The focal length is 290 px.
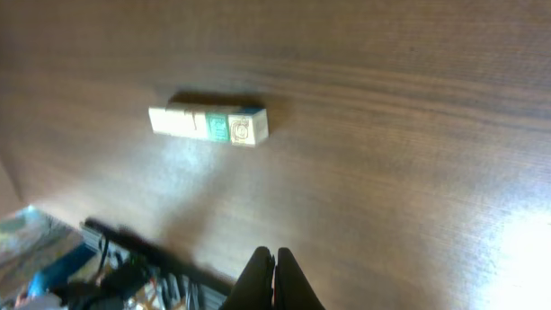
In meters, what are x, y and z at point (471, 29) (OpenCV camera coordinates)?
(0.138, -0.088, 0.205)

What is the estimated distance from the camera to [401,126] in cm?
25.2

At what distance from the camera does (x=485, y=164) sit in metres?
0.232

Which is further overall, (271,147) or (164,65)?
(164,65)

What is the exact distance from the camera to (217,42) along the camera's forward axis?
30.7 cm

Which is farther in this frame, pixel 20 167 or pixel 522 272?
pixel 20 167

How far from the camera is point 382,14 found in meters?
0.227

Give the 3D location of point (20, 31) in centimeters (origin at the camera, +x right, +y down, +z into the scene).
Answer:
(-43.3, -20.9, 48.4)

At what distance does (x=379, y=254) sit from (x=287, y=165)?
0.137m

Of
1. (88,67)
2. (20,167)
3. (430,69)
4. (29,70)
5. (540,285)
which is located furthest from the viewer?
(20,167)

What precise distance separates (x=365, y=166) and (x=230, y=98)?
163 mm

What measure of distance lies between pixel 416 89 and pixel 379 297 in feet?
0.783

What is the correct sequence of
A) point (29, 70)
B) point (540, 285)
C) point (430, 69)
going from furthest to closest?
point (29, 70) > point (540, 285) > point (430, 69)

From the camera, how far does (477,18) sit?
0.201 meters

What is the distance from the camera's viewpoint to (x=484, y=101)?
21.7 centimetres

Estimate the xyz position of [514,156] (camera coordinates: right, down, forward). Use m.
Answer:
(0.181, 0.001, 0.221)

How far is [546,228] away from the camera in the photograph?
229mm

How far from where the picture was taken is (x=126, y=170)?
48.8 cm

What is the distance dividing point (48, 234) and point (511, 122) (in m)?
2.659

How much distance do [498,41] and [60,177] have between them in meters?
0.770

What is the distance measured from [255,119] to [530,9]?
0.714ft

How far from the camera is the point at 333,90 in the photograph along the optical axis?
26.8 cm

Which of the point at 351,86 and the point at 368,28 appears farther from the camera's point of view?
the point at 351,86
